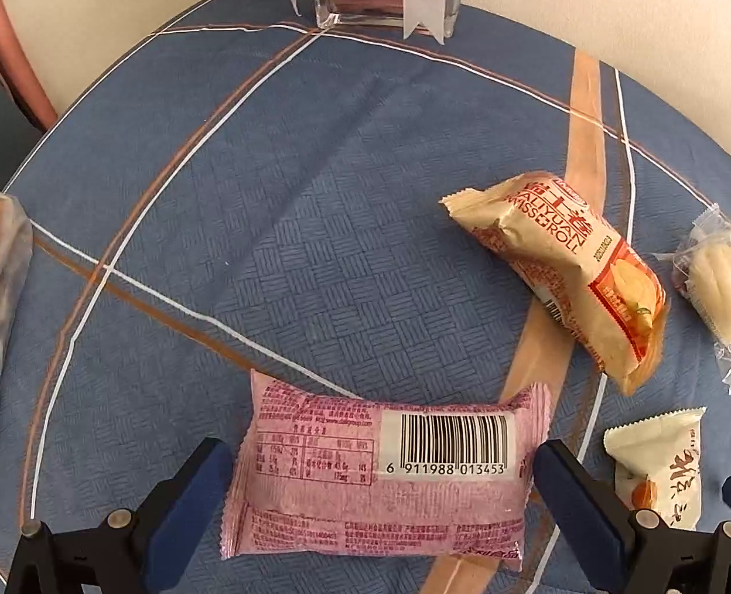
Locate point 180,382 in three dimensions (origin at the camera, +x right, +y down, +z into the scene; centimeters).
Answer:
(-7.4, 3.2, 12.6)

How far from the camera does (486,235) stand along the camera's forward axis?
5.12 inches

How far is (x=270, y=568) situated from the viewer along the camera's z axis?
0.100 meters

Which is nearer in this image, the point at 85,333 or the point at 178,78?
the point at 85,333

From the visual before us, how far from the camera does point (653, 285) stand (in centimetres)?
11.0

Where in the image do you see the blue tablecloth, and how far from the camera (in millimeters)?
(324, 242), 149 millimeters

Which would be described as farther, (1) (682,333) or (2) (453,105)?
(2) (453,105)

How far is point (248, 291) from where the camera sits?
14.1 cm

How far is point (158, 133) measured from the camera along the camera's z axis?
0.182 m

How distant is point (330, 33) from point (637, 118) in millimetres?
250

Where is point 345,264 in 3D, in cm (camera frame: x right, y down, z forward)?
(-0.8, -1.3, 14.5)

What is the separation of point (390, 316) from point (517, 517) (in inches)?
3.34

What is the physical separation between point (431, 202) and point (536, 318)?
0.224 feet

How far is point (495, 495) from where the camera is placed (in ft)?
0.277

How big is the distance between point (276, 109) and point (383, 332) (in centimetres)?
14.5

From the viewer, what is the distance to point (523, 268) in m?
0.135

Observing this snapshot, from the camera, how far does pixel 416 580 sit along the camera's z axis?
99mm

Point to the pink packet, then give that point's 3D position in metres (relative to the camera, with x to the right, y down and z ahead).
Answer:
(382, 482), at (0.004, 0.048, 0.085)

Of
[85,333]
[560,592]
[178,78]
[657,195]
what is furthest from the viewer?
[178,78]
